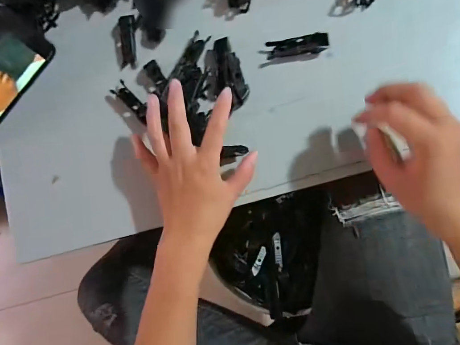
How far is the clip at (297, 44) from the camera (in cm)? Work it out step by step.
Edge pixels: (266, 51), (329, 43)
Actual size ≈ 7.2 cm
Size in pixels = √((329 − 266)² + (51 − 43)²) = 64 px
Focal length ≈ 320 px
Depth = focal length × actual size ÷ size in pixels = 320 × 7.2 ÷ 64 = 36.0 cm
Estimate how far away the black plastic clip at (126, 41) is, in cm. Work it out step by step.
Edge pixels: (127, 15), (126, 66)
Actual size ≈ 6.3 cm
Size in pixels = √((127 − 126)² + (66 − 15)²) = 51 px
Depth = focal length × actual size ÷ size in pixels = 320 × 6.3 ÷ 51 = 39.5 cm
